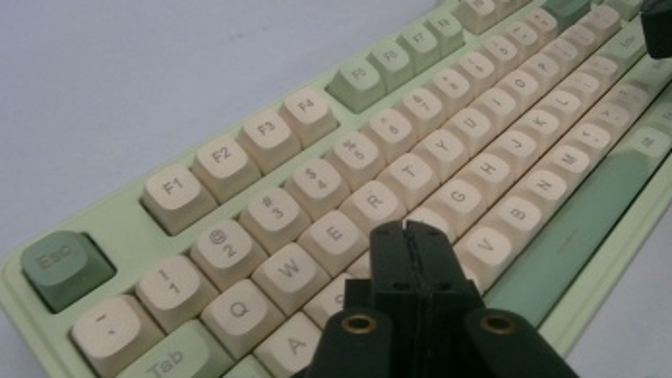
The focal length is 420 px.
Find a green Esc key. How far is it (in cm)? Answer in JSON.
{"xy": [62, 266], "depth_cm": 11.8}
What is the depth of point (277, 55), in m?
0.238
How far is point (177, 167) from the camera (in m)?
0.137
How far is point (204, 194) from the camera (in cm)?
13.8
